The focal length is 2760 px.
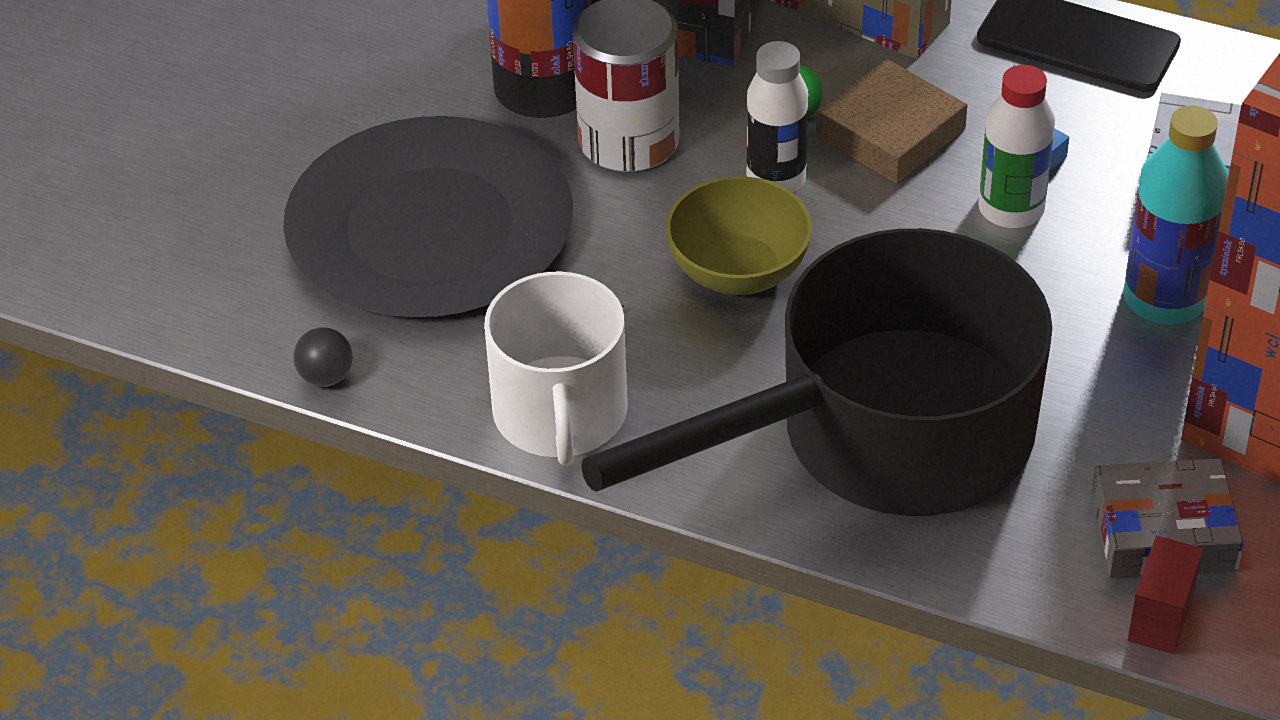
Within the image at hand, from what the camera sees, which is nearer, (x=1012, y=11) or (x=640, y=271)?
(x=640, y=271)

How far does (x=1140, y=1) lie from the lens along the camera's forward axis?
3220 mm

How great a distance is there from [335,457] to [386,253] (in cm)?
85.1

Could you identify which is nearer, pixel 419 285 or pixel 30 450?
pixel 419 285

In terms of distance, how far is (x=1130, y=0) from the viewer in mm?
3222

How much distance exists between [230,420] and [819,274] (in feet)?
3.729

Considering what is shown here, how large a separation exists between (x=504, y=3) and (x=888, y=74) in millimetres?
288

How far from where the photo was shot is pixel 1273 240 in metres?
1.649

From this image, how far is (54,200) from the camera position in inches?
78.43

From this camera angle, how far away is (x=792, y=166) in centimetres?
196.0

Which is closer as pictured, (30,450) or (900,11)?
(900,11)

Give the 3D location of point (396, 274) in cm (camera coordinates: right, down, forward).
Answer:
(-17.0, -6.0, 192.7)

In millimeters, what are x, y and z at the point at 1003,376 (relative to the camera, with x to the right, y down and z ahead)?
(243, 11, 1847)

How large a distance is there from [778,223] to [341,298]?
30.9 cm

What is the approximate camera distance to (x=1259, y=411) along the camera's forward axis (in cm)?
175.0

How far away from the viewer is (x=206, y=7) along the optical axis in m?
2.137

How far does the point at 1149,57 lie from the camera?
81.06 inches

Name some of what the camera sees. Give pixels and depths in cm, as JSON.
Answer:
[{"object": "bowl", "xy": [738, 234], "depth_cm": 194.5}, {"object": "ball", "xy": [323, 356], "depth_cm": 183.2}]
